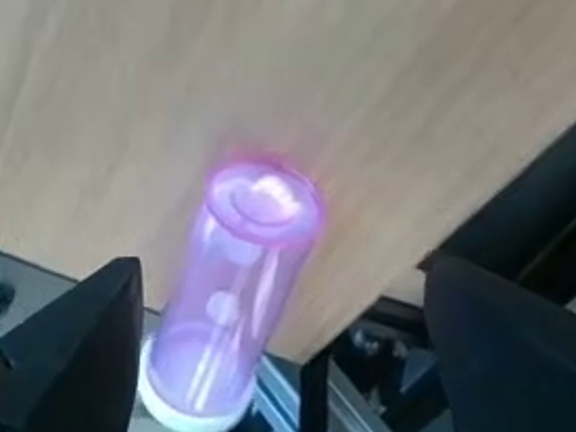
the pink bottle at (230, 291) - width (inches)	0.9
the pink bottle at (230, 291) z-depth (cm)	14.1
